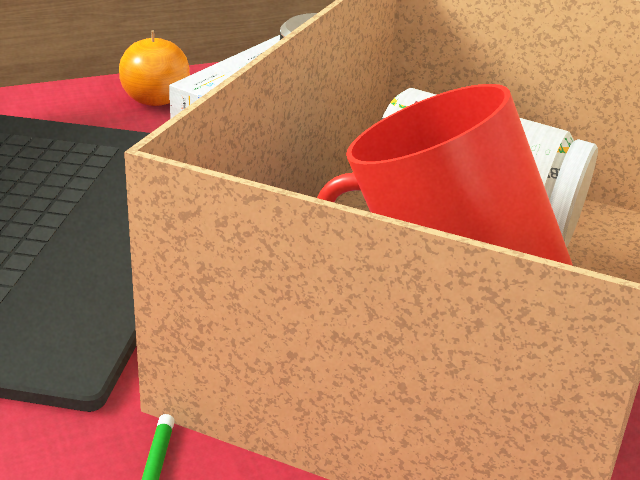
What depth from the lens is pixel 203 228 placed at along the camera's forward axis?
0.52m

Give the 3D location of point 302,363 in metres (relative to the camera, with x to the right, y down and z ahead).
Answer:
(-0.009, 0.063, 0.530)

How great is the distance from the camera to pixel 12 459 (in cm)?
56.6

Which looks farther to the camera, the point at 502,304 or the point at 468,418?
the point at 468,418

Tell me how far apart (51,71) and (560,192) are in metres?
0.72

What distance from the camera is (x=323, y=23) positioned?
69.5 centimetres

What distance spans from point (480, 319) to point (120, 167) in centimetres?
43.7

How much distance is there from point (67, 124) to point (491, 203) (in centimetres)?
48.6

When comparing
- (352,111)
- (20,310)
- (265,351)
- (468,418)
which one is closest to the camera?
(468,418)

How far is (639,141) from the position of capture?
2.603 feet

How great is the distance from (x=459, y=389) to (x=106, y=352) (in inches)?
9.37

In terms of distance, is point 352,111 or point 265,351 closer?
point 265,351

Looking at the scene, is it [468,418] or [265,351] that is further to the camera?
[265,351]

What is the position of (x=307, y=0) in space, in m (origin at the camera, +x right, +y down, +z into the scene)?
(-0.015, -0.289, 1.248)

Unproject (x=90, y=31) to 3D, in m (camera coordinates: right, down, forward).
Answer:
(-0.258, -0.235, 1.162)

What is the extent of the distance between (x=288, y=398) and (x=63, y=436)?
13.6cm

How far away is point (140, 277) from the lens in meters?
0.55

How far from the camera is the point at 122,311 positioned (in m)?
0.67

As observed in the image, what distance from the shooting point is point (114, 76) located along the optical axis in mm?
1008

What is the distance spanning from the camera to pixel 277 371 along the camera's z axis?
0.54m

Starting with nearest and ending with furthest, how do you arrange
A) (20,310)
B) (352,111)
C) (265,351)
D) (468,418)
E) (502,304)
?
(502,304) < (468,418) < (265,351) < (20,310) < (352,111)

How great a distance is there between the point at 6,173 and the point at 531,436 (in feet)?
1.62

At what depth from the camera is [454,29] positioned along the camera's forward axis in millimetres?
813
